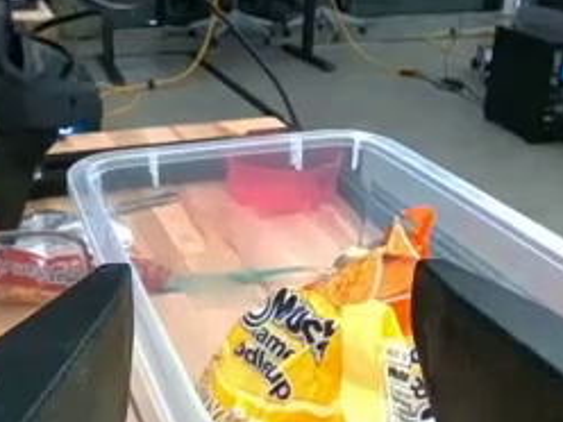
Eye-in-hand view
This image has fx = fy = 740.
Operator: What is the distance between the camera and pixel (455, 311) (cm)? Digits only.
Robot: 10.3
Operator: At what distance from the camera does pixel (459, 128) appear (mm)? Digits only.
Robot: 3623
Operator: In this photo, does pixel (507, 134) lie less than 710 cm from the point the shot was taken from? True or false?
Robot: true
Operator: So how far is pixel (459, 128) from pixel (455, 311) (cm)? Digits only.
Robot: 363.8
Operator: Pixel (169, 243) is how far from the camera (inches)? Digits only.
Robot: 16.0
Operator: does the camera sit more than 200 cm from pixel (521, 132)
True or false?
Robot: true
